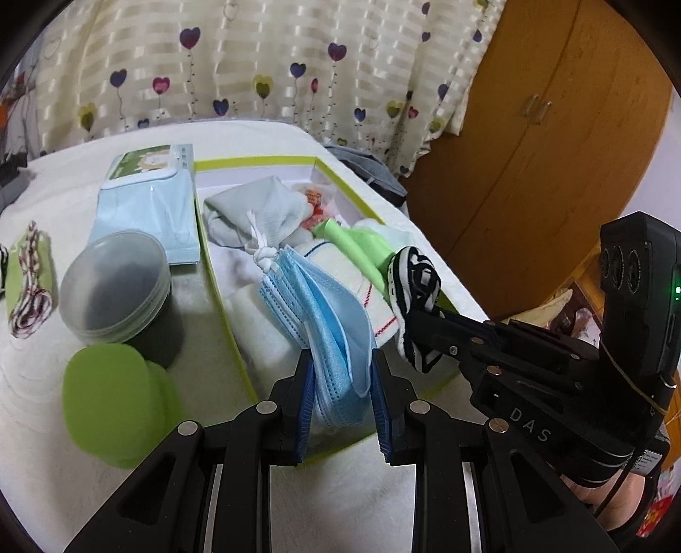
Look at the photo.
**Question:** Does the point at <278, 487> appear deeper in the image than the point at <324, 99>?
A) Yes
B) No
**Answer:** B

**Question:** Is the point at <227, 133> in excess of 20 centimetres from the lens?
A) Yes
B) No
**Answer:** A

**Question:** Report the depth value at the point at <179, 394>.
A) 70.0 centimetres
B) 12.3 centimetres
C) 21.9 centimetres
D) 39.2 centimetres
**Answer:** B

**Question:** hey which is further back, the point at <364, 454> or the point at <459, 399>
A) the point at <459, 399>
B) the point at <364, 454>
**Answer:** A

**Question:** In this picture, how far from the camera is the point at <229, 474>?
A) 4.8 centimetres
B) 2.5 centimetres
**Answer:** A

